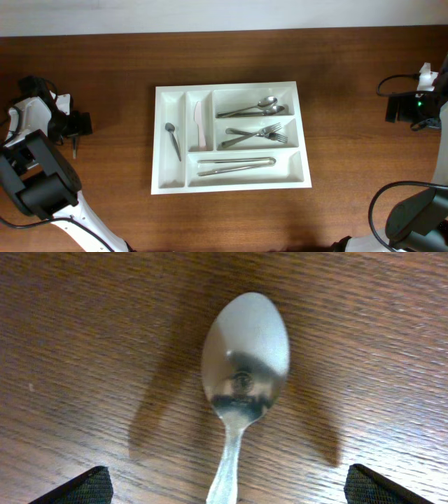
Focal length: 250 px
From the gripper's perspective, how far above or below its aim is the steel spoon at (245, 354)? Answer in inches. Digits only. Use signs: + is up.
+1.9

How far is the steel spoon at (245, 354) from where the picture was taken? Answer in inches. Digits only.
3.1

